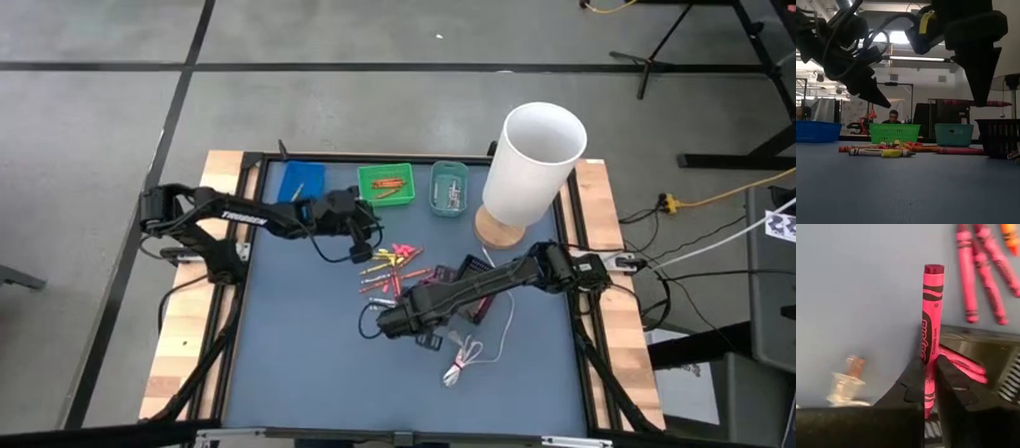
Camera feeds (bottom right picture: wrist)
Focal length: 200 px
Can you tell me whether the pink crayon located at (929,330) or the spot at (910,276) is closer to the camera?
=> I'd say the pink crayon located at (929,330).
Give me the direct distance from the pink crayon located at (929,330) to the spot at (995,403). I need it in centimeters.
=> ~4.0cm
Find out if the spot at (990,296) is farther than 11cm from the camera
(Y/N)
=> Y
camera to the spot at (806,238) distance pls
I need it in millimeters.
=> The spot at (806,238) sits about 129mm away.
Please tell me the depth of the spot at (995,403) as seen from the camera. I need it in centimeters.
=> It's 6.1cm away.
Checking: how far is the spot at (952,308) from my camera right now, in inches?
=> It's roughly 7.2in from the lens.
